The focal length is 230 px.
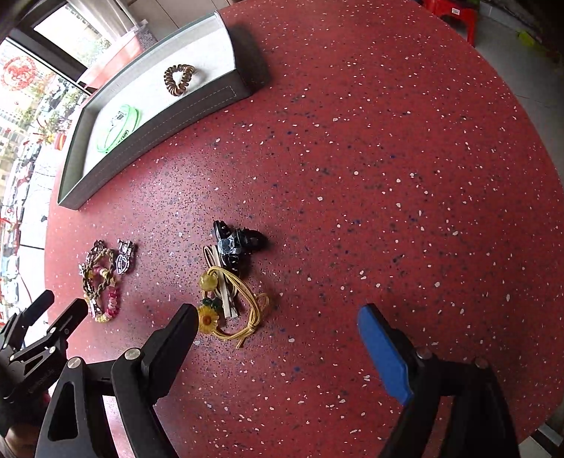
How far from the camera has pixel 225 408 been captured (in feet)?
0.43

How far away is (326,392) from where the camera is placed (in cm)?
12.1

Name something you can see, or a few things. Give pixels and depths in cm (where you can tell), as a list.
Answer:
- brown coil hair tie (179, 79)
- grey tray (164, 118): 17.3 cm
- green bangle (119, 127)
- sunflower (207, 319): 14.1 cm
- black clip (235, 244): 14.0 cm

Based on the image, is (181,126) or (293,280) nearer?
(293,280)

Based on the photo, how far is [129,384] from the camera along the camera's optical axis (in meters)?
0.05

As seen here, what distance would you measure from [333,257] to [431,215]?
7.5 cm

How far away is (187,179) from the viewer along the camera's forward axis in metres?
0.18

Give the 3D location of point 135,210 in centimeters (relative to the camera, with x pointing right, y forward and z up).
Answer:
(-14.3, 19.1, 2.1)

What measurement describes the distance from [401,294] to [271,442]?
0.15m

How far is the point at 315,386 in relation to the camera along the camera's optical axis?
0.12m

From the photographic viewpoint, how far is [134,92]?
0.816 ft

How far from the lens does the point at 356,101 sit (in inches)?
6.30

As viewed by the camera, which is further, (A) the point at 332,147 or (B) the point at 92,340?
(B) the point at 92,340

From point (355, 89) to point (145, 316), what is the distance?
0.882 feet

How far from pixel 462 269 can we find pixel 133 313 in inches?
10.63

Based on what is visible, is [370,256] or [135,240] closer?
[370,256]

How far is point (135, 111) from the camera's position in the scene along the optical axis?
0.23 meters

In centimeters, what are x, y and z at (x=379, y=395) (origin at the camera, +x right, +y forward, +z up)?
(6.6, 11.2, -10.9)
